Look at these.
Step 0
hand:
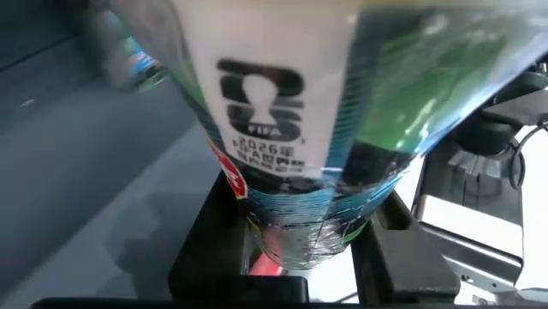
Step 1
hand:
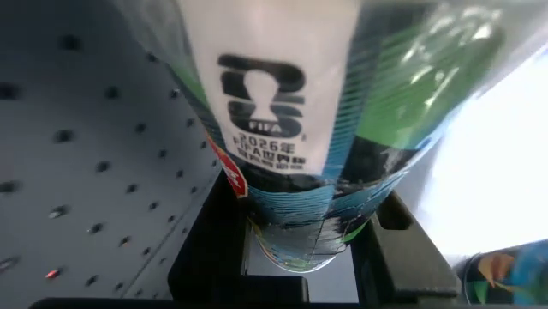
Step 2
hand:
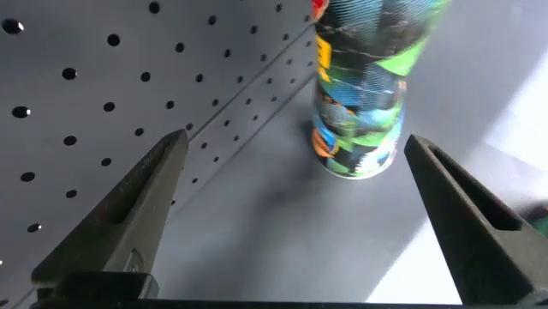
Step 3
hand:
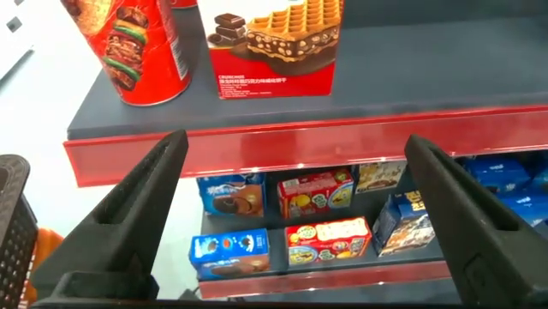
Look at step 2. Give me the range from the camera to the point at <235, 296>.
20.2cm.
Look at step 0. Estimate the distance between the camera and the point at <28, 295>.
21.2cm.
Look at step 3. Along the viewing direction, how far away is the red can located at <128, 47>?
21.4cm.
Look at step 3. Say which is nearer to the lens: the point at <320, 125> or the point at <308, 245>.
The point at <320, 125>.
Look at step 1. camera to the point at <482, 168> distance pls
28.0cm.
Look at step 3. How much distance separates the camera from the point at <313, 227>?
51.5cm.
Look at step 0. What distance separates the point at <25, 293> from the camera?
21.2cm.
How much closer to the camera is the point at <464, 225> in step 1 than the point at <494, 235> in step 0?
15.4cm.
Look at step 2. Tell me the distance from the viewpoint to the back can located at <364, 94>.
16.2cm.
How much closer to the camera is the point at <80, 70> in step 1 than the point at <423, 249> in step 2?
9.6cm.
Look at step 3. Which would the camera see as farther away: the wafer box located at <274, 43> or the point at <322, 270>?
The point at <322, 270>.
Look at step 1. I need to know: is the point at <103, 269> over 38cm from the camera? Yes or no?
No.
